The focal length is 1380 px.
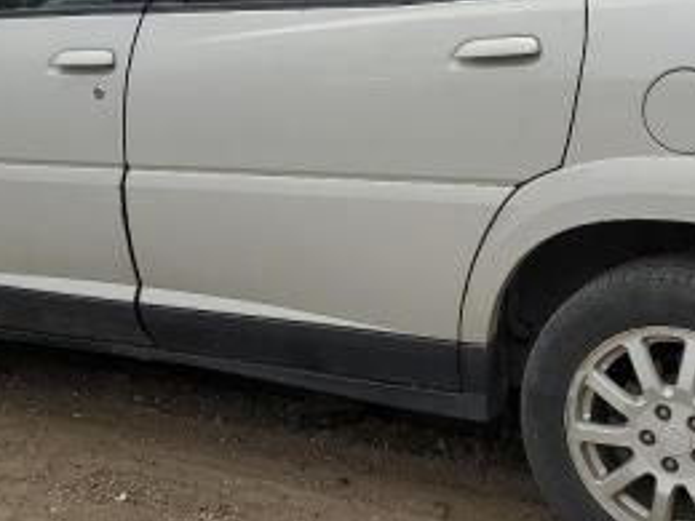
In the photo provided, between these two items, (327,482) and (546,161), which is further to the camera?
(327,482)

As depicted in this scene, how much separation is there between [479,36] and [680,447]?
0.97 meters

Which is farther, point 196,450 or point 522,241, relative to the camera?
point 196,450

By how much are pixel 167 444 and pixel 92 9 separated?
4.04 feet

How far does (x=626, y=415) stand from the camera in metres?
2.93

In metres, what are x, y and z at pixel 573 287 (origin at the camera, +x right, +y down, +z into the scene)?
(0.51, 0.06, 3.11)

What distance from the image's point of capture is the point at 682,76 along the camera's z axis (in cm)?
271

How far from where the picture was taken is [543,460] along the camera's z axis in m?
3.08

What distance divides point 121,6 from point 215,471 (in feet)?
4.09

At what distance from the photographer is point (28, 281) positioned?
3795 mm

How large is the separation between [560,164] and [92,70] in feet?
4.22

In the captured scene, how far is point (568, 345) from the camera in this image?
9.69ft

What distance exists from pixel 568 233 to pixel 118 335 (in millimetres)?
1325

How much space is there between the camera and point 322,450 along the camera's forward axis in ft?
12.6

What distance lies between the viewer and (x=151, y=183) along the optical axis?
3.44 metres

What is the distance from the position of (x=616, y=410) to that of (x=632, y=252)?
34 cm

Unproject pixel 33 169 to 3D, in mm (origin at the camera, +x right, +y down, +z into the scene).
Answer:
(-821, -240, 3644)

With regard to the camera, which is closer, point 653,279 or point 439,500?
point 653,279

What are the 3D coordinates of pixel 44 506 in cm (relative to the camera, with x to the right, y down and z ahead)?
(-76, 62, 358)

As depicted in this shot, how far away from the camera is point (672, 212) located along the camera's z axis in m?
2.75

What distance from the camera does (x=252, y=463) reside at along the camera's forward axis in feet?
12.4
